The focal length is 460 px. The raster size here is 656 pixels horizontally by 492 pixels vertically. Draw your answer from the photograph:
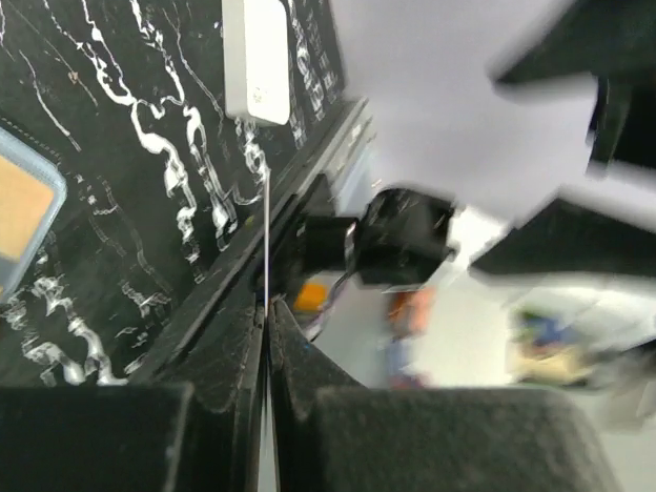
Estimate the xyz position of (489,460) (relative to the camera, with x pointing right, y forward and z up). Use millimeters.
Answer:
(11, 32, -15)

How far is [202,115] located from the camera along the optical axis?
13.04 inches

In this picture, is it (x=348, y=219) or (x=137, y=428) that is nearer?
(x=137, y=428)

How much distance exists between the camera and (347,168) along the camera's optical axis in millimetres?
626

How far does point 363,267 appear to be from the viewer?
16.85 inches

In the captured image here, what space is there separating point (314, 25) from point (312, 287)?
0.30m

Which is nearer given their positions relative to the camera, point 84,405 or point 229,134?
point 84,405

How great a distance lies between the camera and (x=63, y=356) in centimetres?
22.3

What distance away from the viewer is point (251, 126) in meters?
0.40

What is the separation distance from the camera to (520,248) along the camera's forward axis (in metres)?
0.22

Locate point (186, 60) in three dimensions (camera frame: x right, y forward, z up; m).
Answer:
(-0.100, 0.313, 0.132)

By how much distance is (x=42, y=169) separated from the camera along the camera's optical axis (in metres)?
0.19

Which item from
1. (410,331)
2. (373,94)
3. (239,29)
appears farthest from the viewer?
(410,331)

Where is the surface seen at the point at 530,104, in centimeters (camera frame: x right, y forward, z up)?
(25.7, 61.8, 18.1)

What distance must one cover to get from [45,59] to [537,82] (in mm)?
219

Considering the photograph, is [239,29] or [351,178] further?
[351,178]

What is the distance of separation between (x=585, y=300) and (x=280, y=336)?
446 mm

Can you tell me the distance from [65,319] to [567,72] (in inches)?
9.55

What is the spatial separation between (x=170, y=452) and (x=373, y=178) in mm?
724

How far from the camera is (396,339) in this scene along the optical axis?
0.85m

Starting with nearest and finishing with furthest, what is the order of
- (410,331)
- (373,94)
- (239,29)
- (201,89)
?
1. (201,89)
2. (239,29)
3. (373,94)
4. (410,331)

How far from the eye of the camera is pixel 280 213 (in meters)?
0.45

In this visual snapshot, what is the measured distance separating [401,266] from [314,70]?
25.6cm
